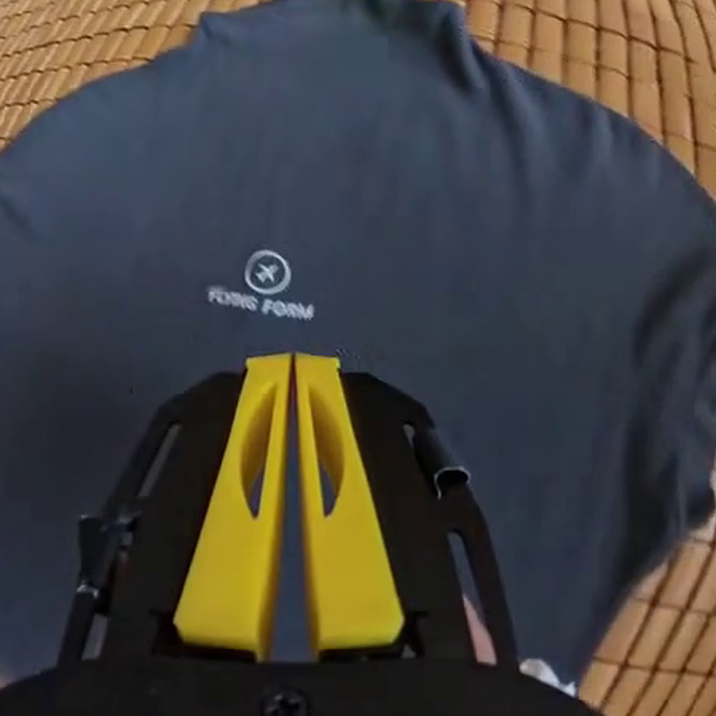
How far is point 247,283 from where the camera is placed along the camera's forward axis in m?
0.239

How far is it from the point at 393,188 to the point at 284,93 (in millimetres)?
101

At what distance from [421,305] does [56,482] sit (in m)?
0.242

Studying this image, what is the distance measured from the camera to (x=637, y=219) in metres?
0.219

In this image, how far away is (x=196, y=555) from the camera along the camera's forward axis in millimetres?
64

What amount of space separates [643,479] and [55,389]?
0.341m

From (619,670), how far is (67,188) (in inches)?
18.30

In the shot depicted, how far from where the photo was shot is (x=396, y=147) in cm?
24.2

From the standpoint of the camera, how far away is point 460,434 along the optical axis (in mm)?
216

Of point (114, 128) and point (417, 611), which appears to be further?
point (114, 128)

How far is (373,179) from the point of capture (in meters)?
0.241

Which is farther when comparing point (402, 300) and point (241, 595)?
point (402, 300)

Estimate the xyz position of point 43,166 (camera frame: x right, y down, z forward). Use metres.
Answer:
(-0.238, -0.151, 0.271)

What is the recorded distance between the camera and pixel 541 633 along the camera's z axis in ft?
0.638

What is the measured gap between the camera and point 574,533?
201 mm

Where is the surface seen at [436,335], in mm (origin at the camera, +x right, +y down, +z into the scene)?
(39, -11, 224)

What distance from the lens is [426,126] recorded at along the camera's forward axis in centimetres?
24.2

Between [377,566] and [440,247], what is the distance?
191mm

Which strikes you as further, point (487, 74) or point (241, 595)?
point (487, 74)

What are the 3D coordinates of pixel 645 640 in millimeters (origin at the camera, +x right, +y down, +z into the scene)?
(161, 148, 189)

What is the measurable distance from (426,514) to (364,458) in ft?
0.054
